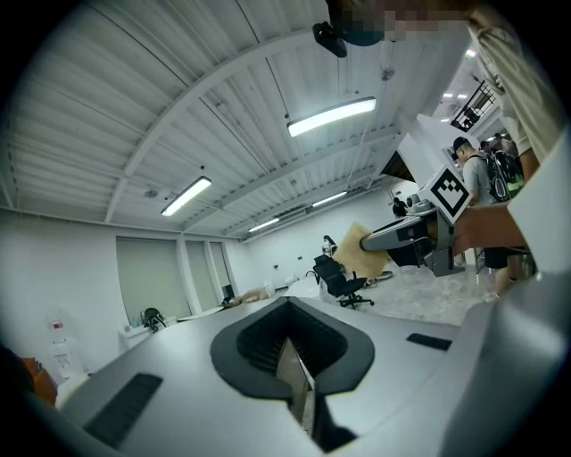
> Give me the depth of the long ceiling light at x=332, y=117. No need to be exact.
1.3 meters.
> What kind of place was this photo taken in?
It was taken indoors, in a large white room with a ribbed, beamed ceiling.
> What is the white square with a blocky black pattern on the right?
It is a printed fiducial marker, similar to a QR code.
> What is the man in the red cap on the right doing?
His cap is black, not red; he is standing.
> Determine the additional camera distance of the surface at x=366, y=173 over the surface at x=361, y=281. No need to be exact.
1.4 meters.
